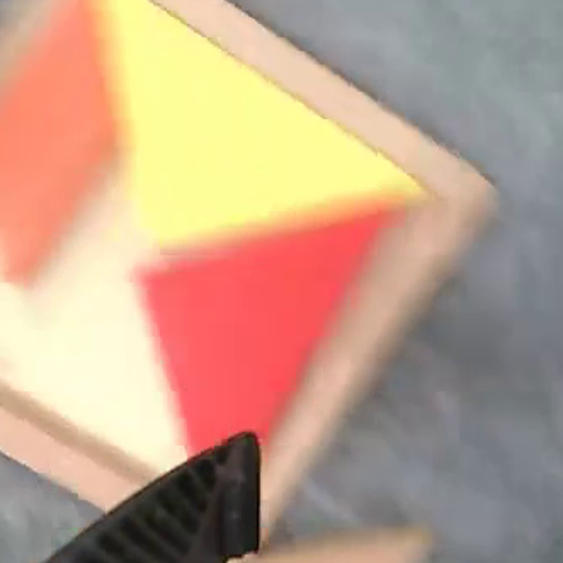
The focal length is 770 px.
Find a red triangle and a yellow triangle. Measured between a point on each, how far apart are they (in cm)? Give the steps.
Red triangle: pixel (245, 310), depth ≈ 19.1 cm
Yellow triangle: pixel (225, 150), depth ≈ 19.0 cm
Difference across the image ≈ 4.0 cm
Depth difference = 19.1 - 19.0 = 0.1 cm
Straight-line distance = sqrt(difference across the image^2 + depth difference^2) = sqrt(4.0^2 + 0.1^2) = 4.0 cm
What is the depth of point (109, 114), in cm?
19.0
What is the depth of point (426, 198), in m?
0.189
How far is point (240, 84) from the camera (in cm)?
18.9
